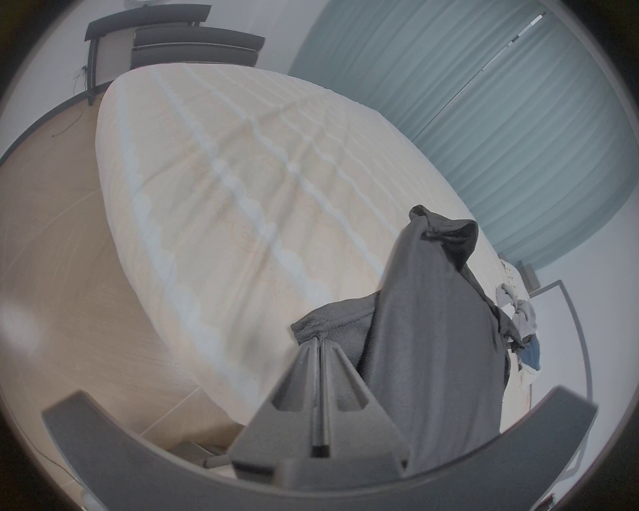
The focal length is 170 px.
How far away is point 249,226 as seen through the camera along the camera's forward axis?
12.1 centimetres

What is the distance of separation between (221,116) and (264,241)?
0.19 m

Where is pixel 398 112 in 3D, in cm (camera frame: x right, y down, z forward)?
(67.9, -120.9, 112.2)

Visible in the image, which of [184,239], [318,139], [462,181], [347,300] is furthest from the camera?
[462,181]

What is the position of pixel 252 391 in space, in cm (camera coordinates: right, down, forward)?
(-3.8, 7.7, 7.8)

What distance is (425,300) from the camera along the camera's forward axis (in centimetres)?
18.0

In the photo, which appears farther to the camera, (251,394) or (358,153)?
(358,153)

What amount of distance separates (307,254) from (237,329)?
0.07 metres

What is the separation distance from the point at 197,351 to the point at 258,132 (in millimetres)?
230

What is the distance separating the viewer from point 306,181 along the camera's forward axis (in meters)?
0.18

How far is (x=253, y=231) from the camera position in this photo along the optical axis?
0.397 ft

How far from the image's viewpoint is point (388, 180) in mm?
299

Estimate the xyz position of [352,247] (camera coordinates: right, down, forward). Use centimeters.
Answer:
(3.2, -0.7, 16.2)

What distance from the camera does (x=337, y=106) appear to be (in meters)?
0.44

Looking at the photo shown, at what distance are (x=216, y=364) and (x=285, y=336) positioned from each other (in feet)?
0.14

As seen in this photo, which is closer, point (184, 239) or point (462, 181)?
point (184, 239)

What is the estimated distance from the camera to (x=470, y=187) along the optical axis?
1093 mm

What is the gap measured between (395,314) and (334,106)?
1.919ft

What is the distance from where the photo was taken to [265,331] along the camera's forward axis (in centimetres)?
9.5

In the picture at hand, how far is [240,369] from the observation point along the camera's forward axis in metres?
0.08

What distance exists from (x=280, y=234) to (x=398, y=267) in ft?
0.39

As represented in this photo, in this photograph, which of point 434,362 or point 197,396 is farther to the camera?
point 434,362

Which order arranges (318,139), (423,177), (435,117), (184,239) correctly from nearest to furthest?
(184,239) → (318,139) → (423,177) → (435,117)
